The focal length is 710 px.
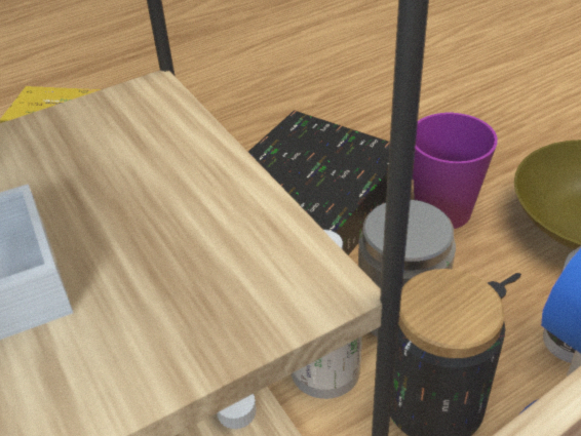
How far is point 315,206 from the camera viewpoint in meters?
0.75

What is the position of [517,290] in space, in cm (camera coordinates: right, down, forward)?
(23.2, 7.4, 72.7)

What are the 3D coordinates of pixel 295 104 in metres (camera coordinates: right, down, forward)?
(0.006, -0.160, 1.000)

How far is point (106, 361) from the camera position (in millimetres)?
330

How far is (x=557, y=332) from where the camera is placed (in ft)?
1.50

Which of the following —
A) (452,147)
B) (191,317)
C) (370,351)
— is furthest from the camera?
(452,147)

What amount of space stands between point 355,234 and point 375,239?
5.72 inches

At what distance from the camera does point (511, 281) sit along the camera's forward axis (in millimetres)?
733

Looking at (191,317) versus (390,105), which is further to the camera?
(390,105)

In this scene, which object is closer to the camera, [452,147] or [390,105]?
[452,147]

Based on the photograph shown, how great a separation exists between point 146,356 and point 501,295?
47.9 centimetres

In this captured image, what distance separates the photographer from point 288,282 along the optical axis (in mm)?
362

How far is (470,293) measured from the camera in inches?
21.59

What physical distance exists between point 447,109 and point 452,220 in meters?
0.24

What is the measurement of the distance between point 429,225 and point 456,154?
0.20 meters

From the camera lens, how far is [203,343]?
33.5 cm

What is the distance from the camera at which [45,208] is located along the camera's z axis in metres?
0.41
